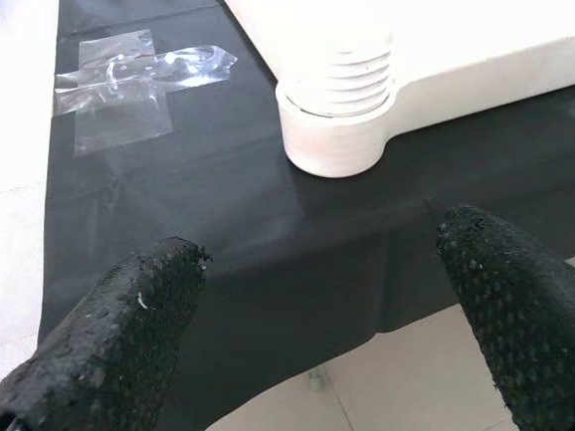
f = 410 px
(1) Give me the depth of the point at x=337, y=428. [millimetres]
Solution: 781
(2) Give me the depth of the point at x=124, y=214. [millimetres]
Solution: 203
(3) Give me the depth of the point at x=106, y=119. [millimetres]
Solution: 254
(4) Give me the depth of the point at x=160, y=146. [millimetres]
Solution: 235
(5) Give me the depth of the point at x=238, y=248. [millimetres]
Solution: 186
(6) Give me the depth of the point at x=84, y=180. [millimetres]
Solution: 221
